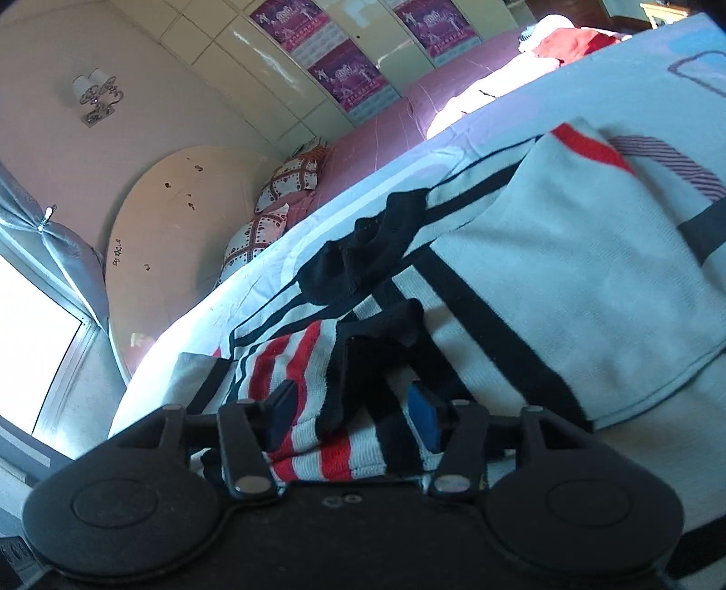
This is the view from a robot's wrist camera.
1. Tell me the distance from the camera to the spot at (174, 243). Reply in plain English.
It's roughly 1.29 m from the lens.
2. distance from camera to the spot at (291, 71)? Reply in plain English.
Maybe 1.95 m.
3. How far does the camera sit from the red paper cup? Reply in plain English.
I can't tell, because I don't see any red paper cup.
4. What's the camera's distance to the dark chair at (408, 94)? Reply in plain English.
I can't find the dark chair in this picture.
